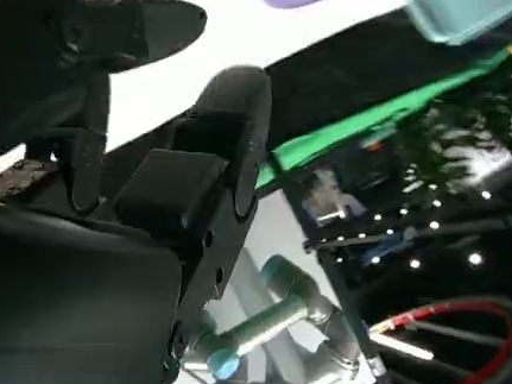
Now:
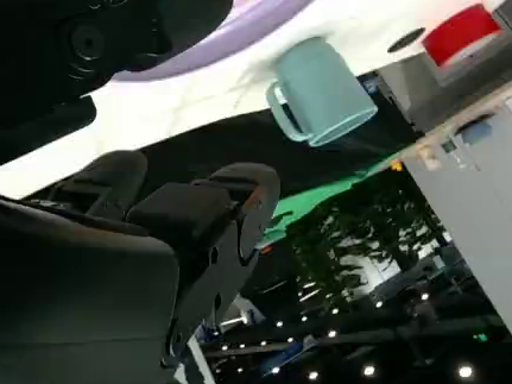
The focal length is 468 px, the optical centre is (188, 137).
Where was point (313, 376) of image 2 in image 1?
[415, 265]
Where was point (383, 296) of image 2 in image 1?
[492, 186]
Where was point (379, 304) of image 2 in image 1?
[488, 195]
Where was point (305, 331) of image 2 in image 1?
[406, 223]
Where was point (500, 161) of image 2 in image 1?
out of view
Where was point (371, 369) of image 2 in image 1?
[477, 257]
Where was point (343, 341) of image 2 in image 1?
[447, 232]
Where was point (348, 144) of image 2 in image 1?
hidden
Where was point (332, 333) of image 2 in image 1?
[434, 224]
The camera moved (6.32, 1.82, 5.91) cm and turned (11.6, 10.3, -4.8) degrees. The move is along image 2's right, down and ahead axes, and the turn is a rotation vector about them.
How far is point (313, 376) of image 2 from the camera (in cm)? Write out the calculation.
Same point in image 1: (415, 265)
Lens distortion: small
Corrected for the turn = (415, 265) rotated by (-11.6, -10.3, 4.8) degrees = (317, 377)
Disparity in x = 317 - 313 = 4 px, too small to triangulate
Depth by eye ≈ 458.6 cm
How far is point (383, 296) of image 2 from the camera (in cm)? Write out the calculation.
Same point in image 1: (492, 186)
Lens distortion: small
Corrected for the turn = (492, 186) rotated by (-11.6, -10.3, 4.8) degrees = (386, 297)
Disparity in x = 386 - 383 = 3 px, too small to triangulate
Depth by eye ≈ 438.2 cm
